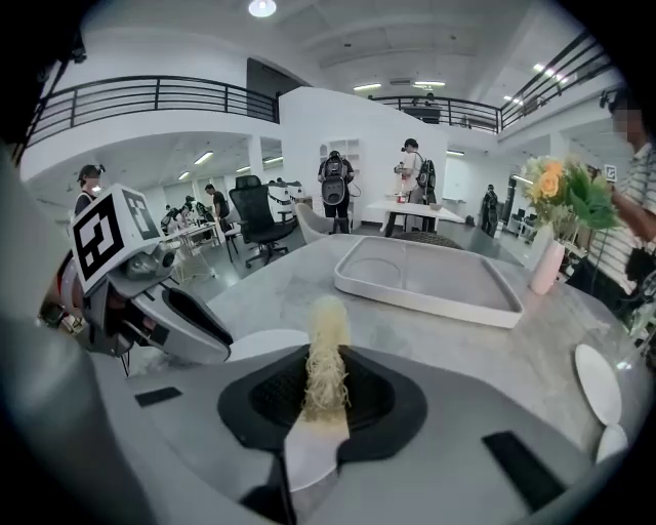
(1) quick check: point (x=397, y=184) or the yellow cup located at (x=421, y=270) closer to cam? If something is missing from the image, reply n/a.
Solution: n/a
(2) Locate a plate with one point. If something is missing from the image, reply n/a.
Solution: (x=268, y=344)
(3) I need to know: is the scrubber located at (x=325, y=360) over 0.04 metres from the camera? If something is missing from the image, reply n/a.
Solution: yes
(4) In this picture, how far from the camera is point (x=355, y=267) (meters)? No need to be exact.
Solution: 0.3
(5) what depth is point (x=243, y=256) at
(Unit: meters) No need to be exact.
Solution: 2.2
